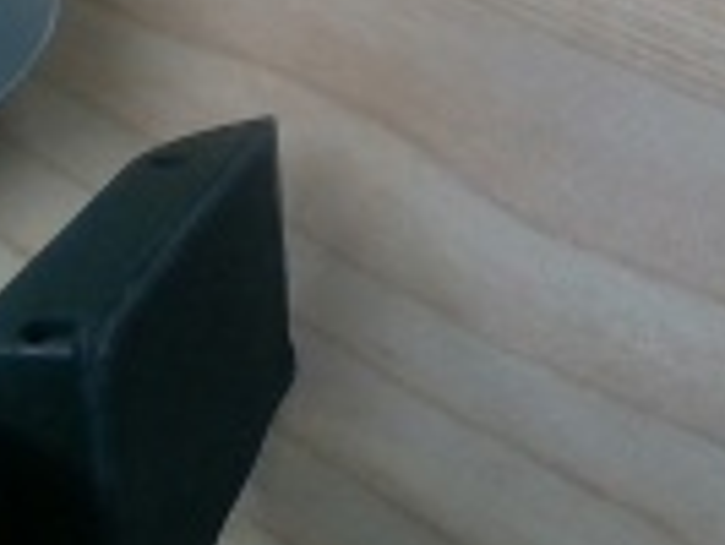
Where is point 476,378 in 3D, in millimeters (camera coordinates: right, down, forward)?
(10, 9, 107)

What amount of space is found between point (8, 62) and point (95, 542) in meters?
0.04

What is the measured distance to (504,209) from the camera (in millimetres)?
113

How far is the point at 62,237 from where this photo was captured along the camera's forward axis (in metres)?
0.08

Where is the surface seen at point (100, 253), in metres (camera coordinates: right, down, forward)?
(-0.015, -0.001, 0.075)

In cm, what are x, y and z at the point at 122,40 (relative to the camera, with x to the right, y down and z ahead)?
(-2.4, -2.4, 12.7)

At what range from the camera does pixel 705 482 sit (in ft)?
0.33

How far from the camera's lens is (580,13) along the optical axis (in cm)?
12.0

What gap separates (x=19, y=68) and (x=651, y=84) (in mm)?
58

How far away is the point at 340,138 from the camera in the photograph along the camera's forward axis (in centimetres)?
11.8

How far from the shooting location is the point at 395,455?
105 millimetres

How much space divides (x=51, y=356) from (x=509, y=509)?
0.158ft

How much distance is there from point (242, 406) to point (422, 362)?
2.6 cm

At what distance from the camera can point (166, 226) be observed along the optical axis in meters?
0.08

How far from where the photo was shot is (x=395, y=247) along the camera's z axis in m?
0.11

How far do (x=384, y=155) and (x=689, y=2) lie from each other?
3.6 cm

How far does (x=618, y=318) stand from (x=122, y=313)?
0.05 metres

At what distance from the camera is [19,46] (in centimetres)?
10.0
